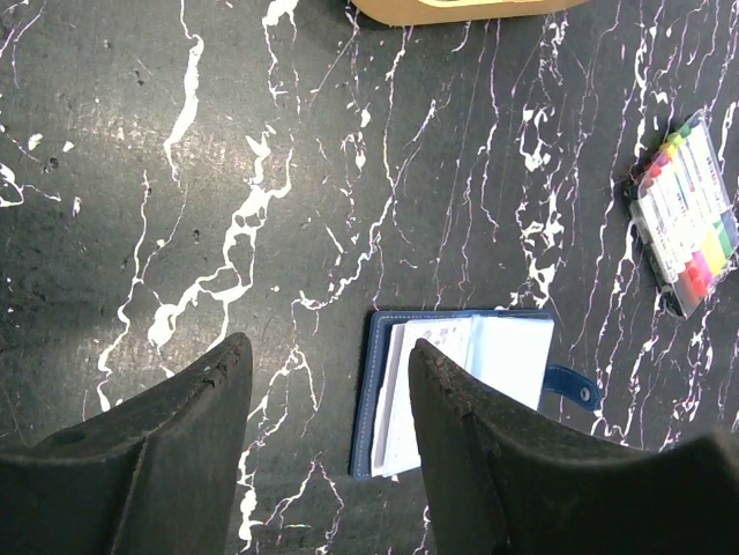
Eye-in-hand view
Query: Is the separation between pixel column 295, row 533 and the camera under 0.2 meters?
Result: No
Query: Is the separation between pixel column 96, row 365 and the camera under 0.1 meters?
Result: No
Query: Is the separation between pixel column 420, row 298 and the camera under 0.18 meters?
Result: No
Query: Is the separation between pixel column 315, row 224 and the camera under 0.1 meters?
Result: No
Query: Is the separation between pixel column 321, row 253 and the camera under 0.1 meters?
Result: No
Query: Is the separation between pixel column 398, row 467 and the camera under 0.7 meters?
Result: Yes
